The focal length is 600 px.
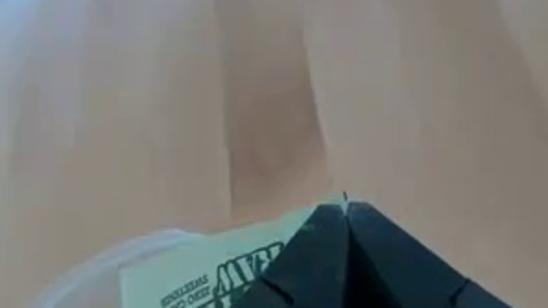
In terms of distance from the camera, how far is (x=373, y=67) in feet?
0.91

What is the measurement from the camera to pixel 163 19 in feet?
1.12

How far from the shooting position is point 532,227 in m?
0.22

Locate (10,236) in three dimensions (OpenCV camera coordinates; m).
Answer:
(-0.132, 0.041, 0.299)

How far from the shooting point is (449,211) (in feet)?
0.76

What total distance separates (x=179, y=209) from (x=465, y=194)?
4.88 inches

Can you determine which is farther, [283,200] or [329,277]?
[283,200]

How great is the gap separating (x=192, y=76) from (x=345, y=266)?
0.24m

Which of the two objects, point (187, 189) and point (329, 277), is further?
point (187, 189)

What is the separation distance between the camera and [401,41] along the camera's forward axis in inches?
10.95

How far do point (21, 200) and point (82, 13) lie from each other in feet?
0.41

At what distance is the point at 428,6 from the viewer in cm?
28.3

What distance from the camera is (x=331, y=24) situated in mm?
297

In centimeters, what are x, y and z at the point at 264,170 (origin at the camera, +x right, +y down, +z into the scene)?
(-0.4, 0.7, 26.8)

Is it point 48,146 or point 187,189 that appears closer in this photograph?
point 187,189

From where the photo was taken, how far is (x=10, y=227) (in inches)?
11.87

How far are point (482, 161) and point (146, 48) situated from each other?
192mm

